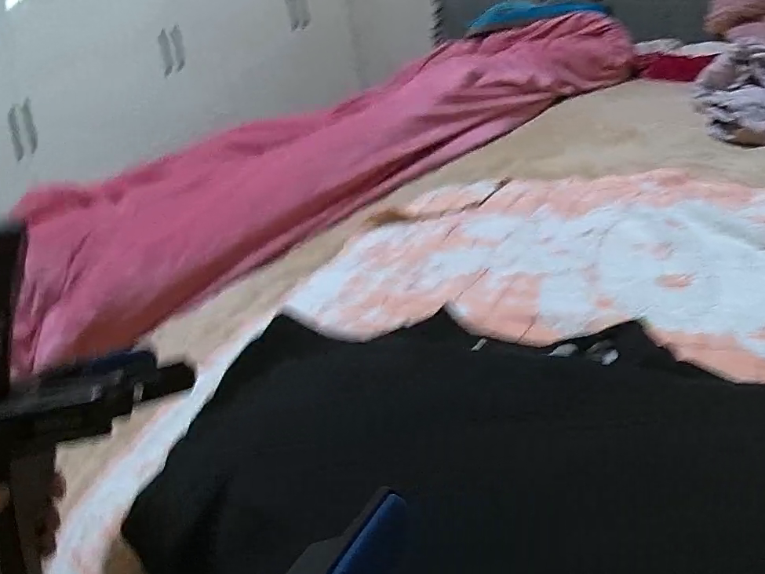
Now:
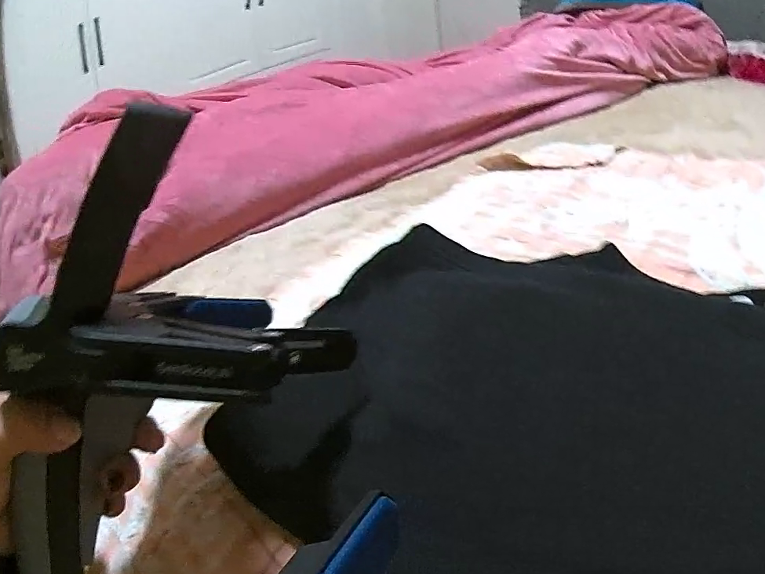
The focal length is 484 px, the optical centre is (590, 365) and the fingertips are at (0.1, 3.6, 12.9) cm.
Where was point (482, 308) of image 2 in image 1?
[333, 392]
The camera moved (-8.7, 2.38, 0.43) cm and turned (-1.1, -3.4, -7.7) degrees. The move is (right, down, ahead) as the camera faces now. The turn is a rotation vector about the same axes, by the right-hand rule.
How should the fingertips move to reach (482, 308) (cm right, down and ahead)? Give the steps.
Same point in image 1: (333, 392)
Lens distortion: too large to triangulate
Estimated depth ≈ 27.0 cm
Right of the camera = (x − centre x) × depth / focal length = (482 − 590) × 27.0 / 484 = -6.0 cm
Down from the camera = (y − centre y) × depth / focal length = (308 − 365) × 27.0 / 484 = -3.2 cm
Offset = (right, down, depth) − fingertips = (-6.0, -3.2, 27.0) − (0.1, 3.6, 12.9) = (-6.1, -6.8, 14.1) cm
Would closing now pinch that exact spot? no
